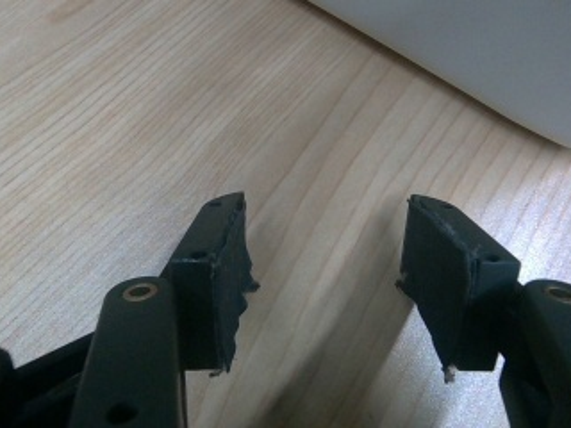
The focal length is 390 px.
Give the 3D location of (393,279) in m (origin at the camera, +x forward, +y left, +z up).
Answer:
(0.108, -0.030, -0.018)

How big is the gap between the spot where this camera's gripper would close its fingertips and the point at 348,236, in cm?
0.8

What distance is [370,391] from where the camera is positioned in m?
0.097

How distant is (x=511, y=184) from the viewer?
0.118m

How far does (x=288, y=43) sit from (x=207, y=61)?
0.029 meters

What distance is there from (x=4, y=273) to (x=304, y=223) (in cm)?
8.5

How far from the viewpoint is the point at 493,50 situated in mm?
105

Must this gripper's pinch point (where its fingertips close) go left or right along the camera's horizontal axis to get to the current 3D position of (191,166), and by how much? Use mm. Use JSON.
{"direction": "left", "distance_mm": 40}

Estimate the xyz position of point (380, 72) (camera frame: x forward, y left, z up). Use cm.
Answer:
(13.3, -3.3, 4.9)

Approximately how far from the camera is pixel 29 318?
0.343ft

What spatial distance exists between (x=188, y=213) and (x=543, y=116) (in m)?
0.107

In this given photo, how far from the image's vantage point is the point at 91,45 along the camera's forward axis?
137mm

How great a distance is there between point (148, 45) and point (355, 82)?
0.243ft

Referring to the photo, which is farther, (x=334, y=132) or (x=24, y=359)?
(x=334, y=132)

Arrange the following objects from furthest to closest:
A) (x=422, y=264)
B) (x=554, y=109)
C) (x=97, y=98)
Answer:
(x=97, y=98), (x=554, y=109), (x=422, y=264)

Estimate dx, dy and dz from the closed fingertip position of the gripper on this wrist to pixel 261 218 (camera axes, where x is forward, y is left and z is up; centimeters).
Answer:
(0.3, 1.8, 0.1)

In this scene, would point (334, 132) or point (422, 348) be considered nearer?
point (422, 348)

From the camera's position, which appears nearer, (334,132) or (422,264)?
(422,264)

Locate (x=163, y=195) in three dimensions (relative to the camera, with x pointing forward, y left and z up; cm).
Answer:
(11.7, 3.7, 0.6)

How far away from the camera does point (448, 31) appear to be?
0.109 meters

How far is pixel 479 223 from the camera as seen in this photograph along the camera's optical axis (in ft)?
0.371

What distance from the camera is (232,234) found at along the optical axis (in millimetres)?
81

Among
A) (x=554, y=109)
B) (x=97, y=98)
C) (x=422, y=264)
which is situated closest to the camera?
(x=422, y=264)

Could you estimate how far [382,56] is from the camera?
0.444ft

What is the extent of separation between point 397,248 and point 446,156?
3.6cm

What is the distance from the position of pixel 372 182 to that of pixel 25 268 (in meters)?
0.103

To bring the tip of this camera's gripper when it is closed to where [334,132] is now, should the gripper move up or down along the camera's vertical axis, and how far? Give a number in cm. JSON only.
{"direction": "up", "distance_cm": 2.8}
